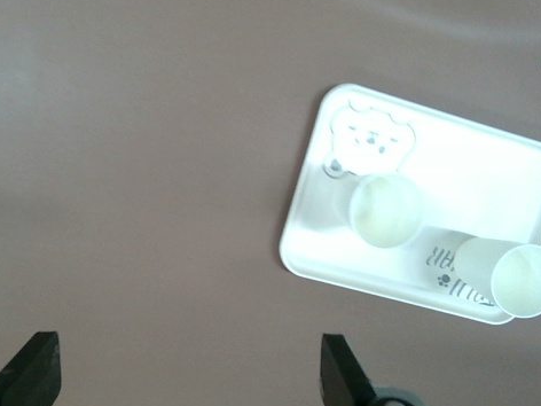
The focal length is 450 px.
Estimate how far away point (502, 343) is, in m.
0.545
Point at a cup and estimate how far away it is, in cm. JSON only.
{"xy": [516, 275], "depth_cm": 47.4}
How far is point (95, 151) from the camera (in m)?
0.483
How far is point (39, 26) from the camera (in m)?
0.465
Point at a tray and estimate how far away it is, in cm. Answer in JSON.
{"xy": [493, 184], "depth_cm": 52.1}
